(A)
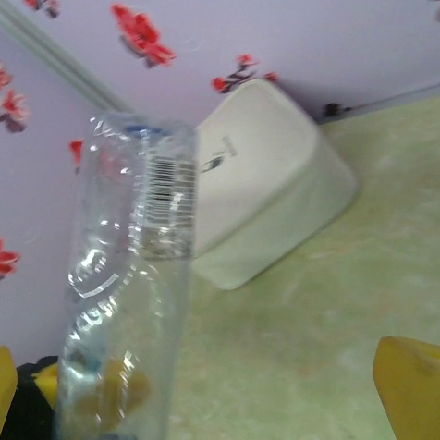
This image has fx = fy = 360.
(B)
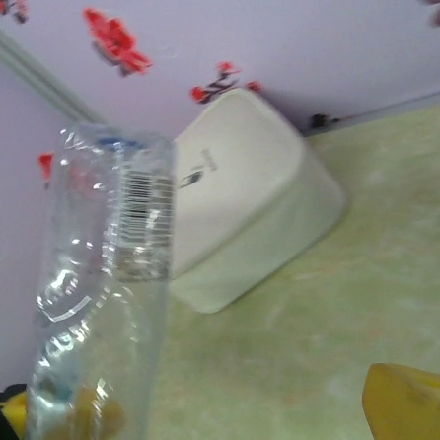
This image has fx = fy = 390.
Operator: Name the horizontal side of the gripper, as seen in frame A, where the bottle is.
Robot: left
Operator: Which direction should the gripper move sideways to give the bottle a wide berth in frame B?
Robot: right
